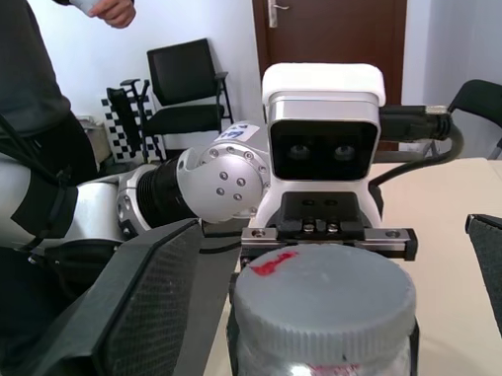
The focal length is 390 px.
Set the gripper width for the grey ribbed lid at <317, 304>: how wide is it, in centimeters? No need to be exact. 4 centimetres wide.
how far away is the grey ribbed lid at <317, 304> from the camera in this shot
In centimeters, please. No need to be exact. Around 8 centimetres.
